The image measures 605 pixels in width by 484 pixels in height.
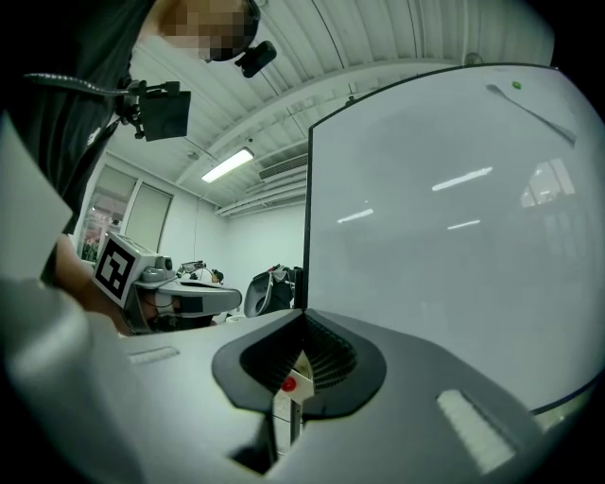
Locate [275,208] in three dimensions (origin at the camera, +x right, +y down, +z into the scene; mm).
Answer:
(-657, -717, 3221)

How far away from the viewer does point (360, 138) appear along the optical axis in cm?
33.9

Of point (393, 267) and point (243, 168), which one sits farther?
point (243, 168)

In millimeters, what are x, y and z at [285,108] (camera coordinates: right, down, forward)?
(-211, -1543, 1319)

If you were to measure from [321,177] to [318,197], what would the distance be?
2.61 inches

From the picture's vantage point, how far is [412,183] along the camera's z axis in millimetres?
237

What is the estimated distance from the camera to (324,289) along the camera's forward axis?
326 mm

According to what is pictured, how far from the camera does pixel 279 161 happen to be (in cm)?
220.3

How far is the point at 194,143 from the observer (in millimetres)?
1664

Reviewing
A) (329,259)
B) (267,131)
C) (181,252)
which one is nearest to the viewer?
(329,259)

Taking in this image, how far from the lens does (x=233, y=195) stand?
3251mm

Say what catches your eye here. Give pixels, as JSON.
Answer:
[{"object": "red cap", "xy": [289, 386]}]

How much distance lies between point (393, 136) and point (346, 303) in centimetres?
41.5

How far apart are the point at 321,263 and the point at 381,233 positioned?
155 millimetres

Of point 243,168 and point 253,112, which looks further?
point 243,168

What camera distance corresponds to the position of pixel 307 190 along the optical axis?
0.436 metres

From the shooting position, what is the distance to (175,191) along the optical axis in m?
2.646

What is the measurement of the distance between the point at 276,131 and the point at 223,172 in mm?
1092
